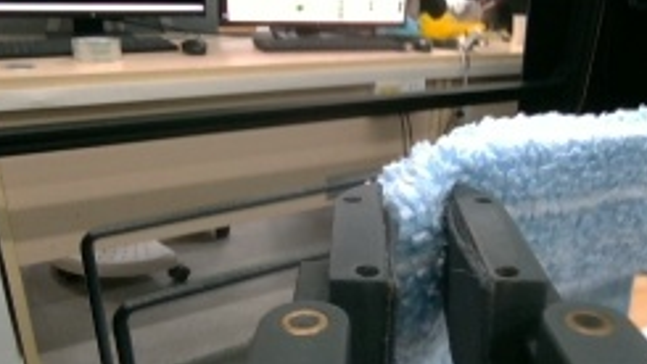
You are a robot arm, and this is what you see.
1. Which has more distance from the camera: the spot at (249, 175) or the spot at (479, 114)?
the spot at (479, 114)
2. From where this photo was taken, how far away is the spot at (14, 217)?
~1.24 meters
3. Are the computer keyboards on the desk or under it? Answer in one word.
On
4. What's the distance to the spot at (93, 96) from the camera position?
~1.20 meters
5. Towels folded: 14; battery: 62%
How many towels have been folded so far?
14 towels
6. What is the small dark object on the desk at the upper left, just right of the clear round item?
A computer mouse
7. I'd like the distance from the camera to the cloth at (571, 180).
~0.12 meters
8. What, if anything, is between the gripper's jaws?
The gripper has a fluffy light blue cloth between its jaws.
